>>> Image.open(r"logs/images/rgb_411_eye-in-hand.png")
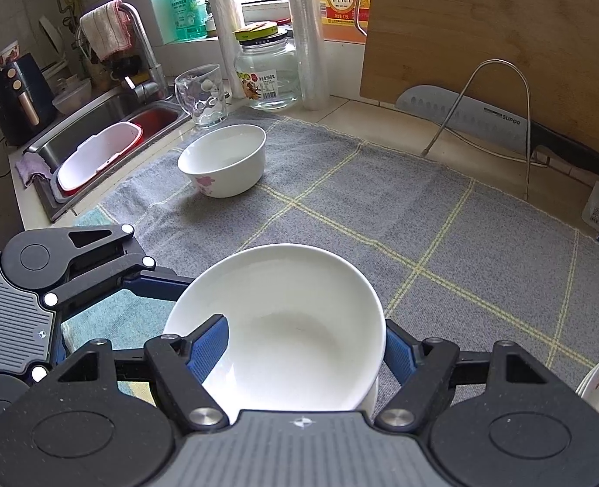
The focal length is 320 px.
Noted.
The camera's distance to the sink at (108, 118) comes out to 909 millimeters.
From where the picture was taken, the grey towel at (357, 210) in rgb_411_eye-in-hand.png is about 341 millimeters away.
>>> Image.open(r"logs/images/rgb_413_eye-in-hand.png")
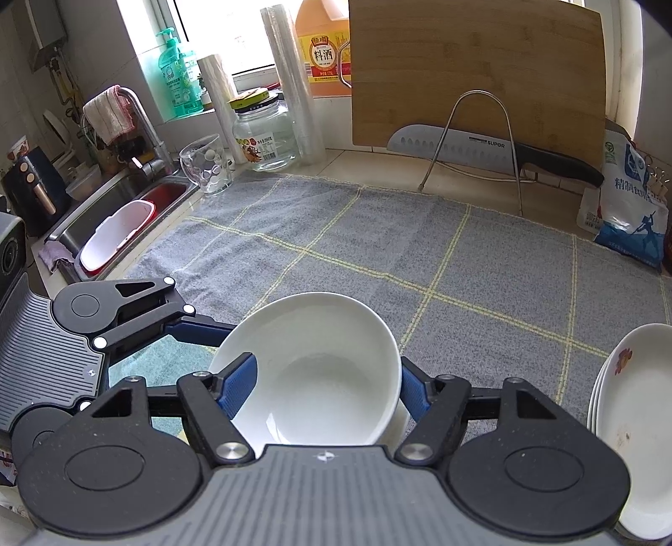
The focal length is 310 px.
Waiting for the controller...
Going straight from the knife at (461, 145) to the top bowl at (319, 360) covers 333 millimeters.
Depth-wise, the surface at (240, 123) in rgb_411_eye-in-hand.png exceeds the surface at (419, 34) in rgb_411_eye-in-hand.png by 187 millimeters.
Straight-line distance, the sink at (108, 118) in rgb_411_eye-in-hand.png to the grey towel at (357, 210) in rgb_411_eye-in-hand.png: 988 millimeters.
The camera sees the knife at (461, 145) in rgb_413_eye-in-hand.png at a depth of 343 millimeters.
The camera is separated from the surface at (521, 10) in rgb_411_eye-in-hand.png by 232 millimeters.
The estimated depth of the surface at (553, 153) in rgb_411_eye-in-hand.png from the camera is 278 millimeters.
